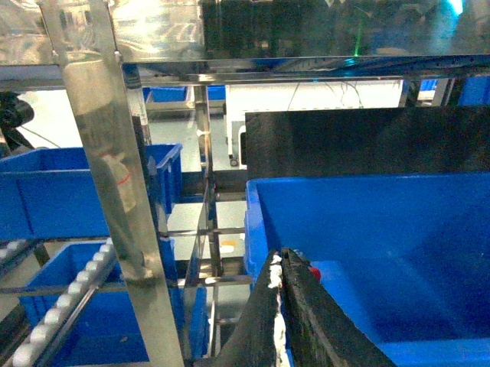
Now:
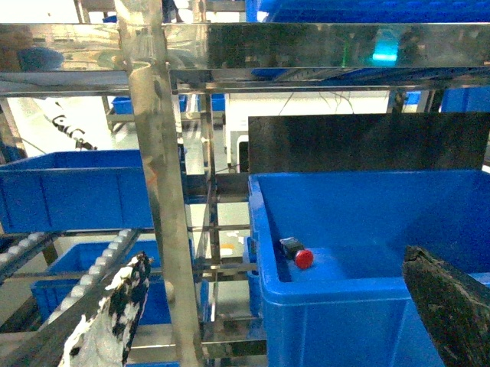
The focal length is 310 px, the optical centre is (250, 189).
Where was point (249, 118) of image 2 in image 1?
[247, 114]
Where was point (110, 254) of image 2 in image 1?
[95, 266]
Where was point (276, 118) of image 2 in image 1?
[278, 115]
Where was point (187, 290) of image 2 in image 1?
[169, 335]
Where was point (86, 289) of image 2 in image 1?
[61, 313]
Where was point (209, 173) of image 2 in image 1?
[206, 169]
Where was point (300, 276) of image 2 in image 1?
hidden
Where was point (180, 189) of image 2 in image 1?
[150, 222]
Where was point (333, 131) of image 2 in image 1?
[344, 128]
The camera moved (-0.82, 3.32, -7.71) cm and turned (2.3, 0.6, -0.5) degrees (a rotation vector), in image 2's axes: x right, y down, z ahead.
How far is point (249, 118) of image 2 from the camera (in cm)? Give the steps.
Match in image 1: (247, 114)
Lens distortion: small
Without the rotation = (247, 114) rotated by (-2.3, -0.6, 0.5) degrees = (244, 127)
Parallax in y = 127 - 118 = 9 px, too small to triangulate
Estimated depth ≈ 58.3 cm
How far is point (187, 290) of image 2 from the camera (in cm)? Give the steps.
Match in image 1: (169, 335)
Lens distortion: small
Without the rotation = (169, 335) rotated by (-2.3, -0.6, 0.5) degrees = (162, 350)
Parallax in y = 350 - 290 = 60 px
Pixels from centre = 350 - 189 = 161 px
Depth = (focal length × move down - pixels from centre × move ahead) / parallax = (310 × 3.32 - 161 × (-7.71)) / 60 = (1029.2 - (-1241.31)) / 60 = 2270.51 / 60 = 37.8 cm
